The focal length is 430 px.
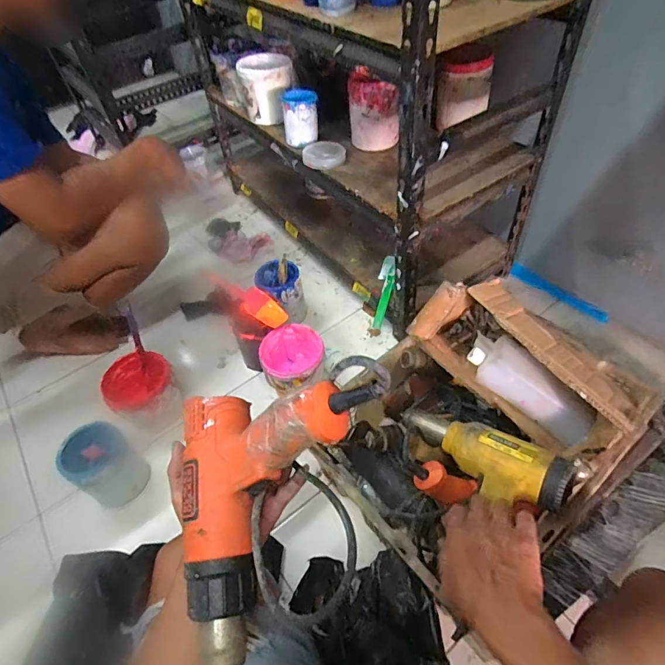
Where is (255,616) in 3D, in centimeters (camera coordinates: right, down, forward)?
(-7.9, 29.0, 43.5)

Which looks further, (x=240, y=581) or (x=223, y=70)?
(x=223, y=70)

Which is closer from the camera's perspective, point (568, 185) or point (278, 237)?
point (568, 185)

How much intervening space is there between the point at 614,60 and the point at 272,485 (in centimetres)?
94.2

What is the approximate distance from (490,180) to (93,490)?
0.873 m

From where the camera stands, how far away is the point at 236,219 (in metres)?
1.259

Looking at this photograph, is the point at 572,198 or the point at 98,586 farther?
the point at 572,198

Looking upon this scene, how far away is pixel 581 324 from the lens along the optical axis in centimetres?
95.8

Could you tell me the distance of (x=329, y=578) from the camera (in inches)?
19.15

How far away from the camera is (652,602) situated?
1.445 feet

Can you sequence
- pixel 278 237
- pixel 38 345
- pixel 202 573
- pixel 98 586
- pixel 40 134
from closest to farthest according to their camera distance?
pixel 202 573, pixel 98 586, pixel 40 134, pixel 38 345, pixel 278 237

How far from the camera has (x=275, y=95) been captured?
94.1cm

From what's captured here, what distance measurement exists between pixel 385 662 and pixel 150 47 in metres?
2.291

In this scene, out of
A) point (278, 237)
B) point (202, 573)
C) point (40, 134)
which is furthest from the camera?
point (278, 237)

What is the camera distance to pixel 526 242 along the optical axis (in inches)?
39.88

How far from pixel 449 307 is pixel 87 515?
0.743m

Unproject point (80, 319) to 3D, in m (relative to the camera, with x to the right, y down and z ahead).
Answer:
(-0.541, -0.028, 0.915)

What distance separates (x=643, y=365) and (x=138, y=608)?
0.974 metres

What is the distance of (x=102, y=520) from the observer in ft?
2.517

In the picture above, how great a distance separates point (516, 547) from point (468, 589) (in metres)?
0.059

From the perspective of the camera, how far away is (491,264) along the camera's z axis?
3.158 feet

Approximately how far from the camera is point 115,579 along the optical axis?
0.493 meters

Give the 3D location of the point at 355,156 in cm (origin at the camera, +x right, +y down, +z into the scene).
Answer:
(4.6, -36.1, 87.4)
